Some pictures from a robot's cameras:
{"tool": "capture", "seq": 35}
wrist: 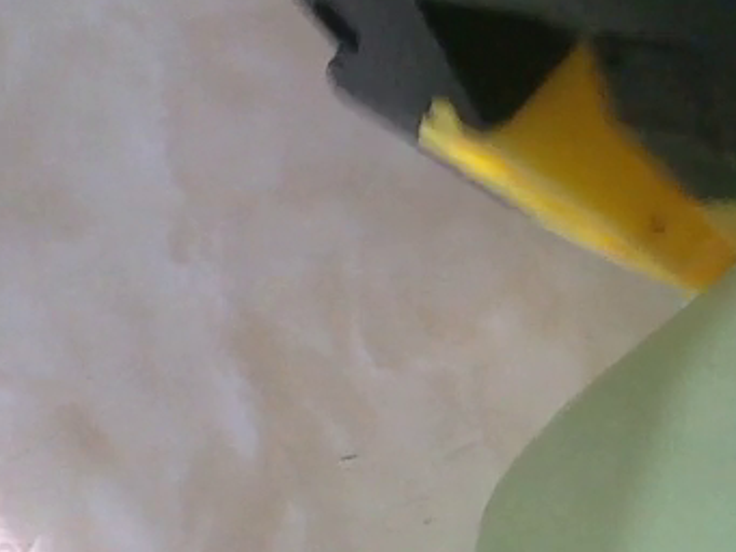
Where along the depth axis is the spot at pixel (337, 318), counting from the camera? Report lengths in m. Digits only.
0.143
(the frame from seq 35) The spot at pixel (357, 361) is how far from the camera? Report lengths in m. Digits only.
0.141
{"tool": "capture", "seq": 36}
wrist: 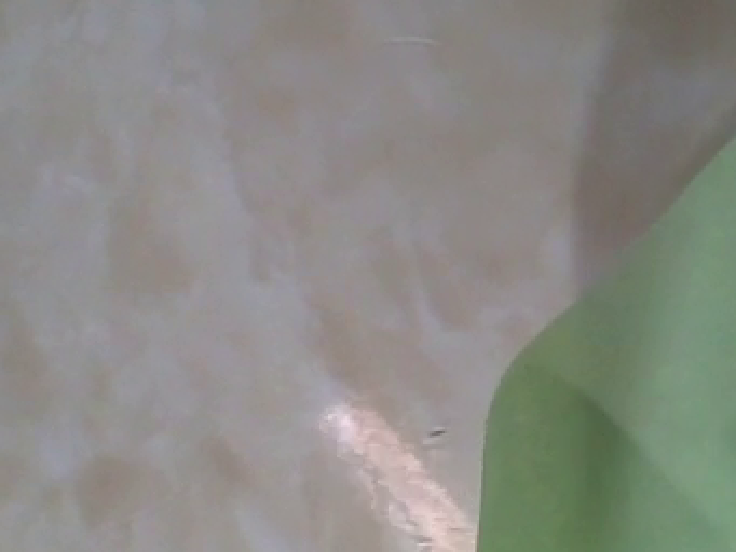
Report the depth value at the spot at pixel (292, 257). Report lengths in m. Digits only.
0.148
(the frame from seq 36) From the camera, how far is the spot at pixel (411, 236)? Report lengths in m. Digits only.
0.136
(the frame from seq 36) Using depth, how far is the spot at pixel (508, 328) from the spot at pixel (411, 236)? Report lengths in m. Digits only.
0.023
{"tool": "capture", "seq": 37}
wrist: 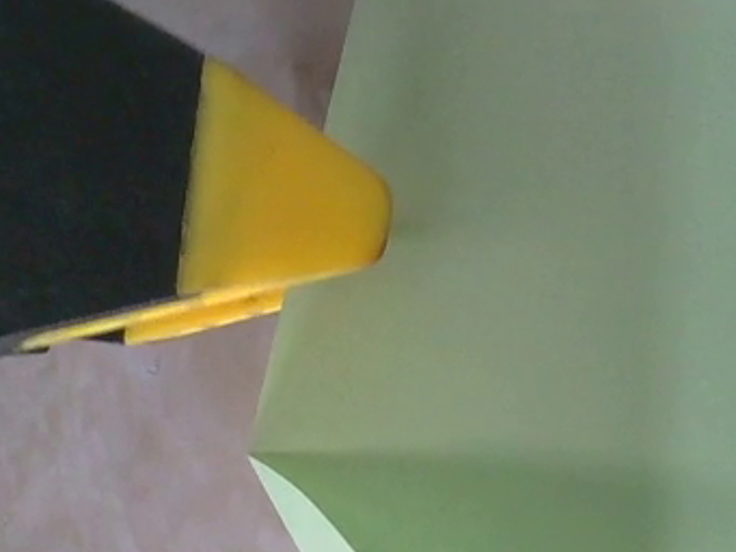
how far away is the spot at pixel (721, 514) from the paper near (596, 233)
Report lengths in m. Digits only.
0.056
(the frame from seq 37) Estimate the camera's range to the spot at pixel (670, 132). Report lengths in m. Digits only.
0.156
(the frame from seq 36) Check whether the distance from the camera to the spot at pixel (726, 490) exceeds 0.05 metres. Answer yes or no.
Yes.
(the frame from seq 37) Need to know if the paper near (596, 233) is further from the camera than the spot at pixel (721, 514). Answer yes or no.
Yes.
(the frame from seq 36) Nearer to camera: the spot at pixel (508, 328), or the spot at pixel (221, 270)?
spot at pixel (508, 328)
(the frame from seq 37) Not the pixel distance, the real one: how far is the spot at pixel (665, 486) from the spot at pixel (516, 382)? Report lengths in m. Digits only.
0.033
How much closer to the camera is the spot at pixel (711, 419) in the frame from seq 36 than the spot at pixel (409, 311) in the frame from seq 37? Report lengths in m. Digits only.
0.065
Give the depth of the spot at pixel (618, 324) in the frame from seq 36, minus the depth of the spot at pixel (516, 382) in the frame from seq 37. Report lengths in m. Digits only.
-0.042
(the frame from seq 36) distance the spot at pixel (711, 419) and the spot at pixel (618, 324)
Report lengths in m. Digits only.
0.018
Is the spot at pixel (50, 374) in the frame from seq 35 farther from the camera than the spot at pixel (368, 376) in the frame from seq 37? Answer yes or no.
No.
